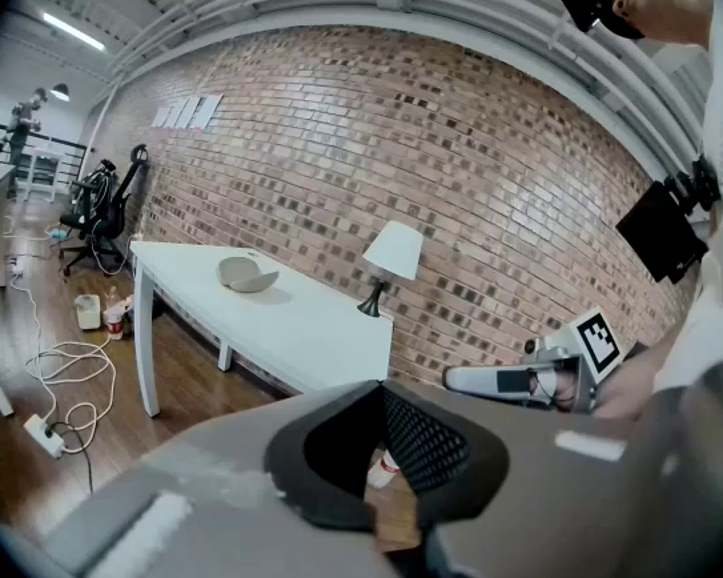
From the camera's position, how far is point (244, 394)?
3.322ft

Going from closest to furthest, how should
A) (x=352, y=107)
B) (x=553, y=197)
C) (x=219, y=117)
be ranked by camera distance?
1. (x=553, y=197)
2. (x=352, y=107)
3. (x=219, y=117)

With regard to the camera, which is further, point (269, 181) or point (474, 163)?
point (269, 181)

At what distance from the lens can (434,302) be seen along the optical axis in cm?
84.2

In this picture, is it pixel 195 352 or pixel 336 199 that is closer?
pixel 336 199

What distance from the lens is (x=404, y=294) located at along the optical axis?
0.865 metres

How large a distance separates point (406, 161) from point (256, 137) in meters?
0.856

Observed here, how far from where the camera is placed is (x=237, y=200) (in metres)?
0.981

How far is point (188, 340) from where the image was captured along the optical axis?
3.651ft

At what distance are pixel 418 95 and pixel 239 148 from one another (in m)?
1.020

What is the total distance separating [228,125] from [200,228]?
68.2cm

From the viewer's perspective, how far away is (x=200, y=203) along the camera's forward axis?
1051 millimetres

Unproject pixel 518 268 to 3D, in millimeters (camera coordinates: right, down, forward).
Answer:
(683, -83, 732)

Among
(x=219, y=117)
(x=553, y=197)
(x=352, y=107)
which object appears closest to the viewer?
(x=553, y=197)

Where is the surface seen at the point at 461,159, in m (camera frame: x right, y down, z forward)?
(0.425, -0.555, 0.703)

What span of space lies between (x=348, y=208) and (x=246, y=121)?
0.883 metres

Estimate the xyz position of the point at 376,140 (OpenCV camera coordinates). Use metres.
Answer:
(0.060, -0.668, 0.769)

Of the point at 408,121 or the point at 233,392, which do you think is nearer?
the point at 408,121

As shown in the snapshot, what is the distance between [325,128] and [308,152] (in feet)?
0.482

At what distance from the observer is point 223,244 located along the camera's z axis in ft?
3.468

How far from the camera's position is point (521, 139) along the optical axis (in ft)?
2.003

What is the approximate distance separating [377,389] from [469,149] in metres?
0.989

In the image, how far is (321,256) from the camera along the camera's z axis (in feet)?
3.044
